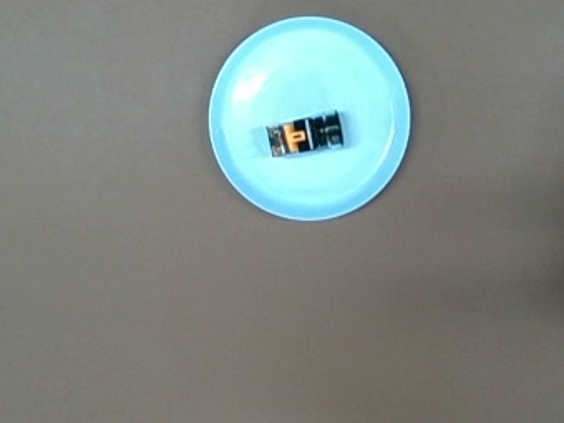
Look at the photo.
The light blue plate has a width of 7.2 inches.
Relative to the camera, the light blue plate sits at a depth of 23.4 inches.
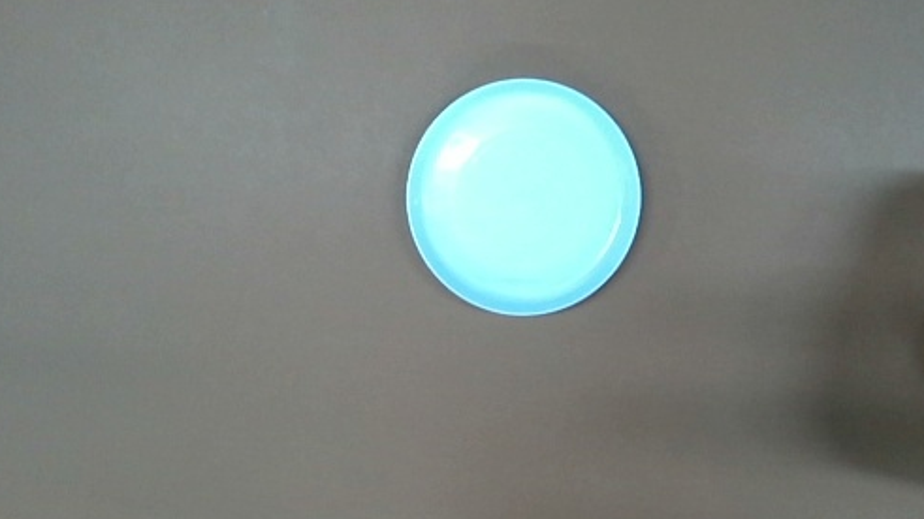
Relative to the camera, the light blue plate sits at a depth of 23.0 inches.
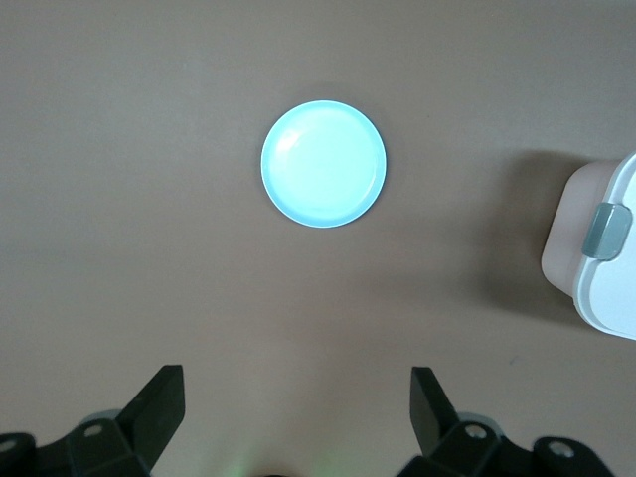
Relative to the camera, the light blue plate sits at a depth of 22.8 inches.
